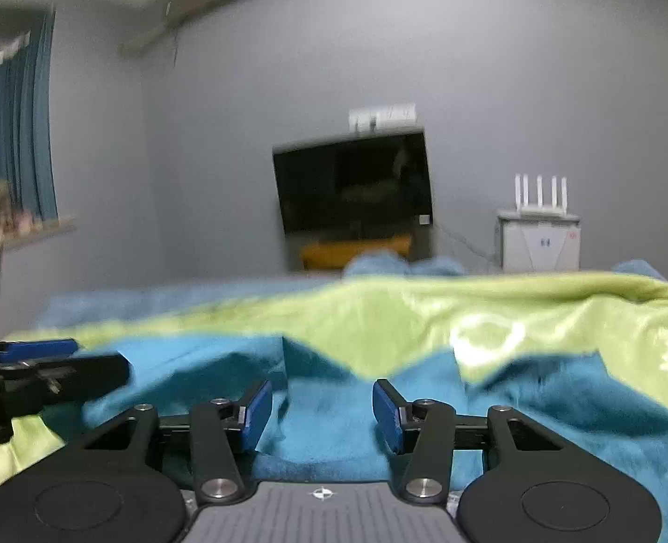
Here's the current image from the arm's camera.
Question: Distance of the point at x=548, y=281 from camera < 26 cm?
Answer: no

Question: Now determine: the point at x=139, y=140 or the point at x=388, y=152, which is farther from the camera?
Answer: the point at x=139, y=140

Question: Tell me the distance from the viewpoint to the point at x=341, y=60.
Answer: around 183 cm

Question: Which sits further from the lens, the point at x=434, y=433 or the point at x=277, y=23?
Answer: the point at x=277, y=23

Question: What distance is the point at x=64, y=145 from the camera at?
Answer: around 172 cm

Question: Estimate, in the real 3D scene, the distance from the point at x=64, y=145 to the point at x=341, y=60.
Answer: around 188 cm

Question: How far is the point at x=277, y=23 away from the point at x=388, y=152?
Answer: around 124 cm

